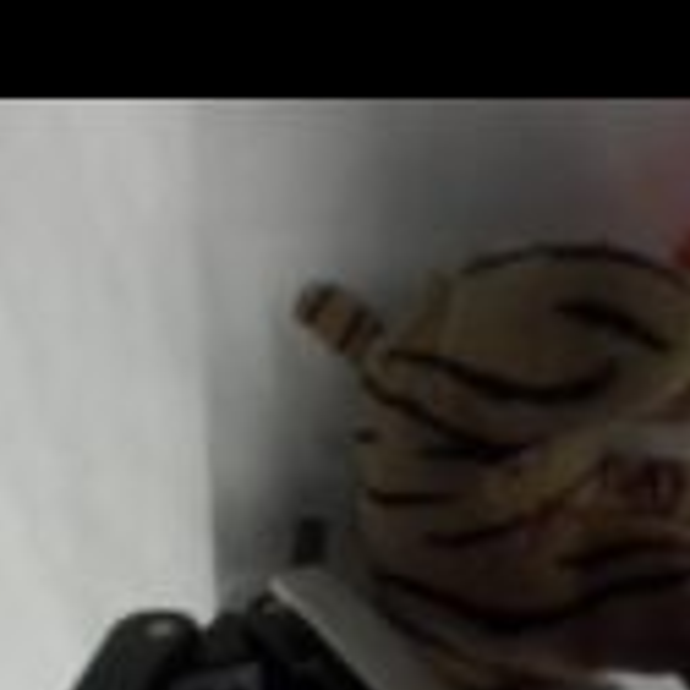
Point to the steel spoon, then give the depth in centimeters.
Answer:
Not in this picture
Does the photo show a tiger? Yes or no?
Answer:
Yes
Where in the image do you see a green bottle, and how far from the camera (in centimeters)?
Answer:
No green bottle in view
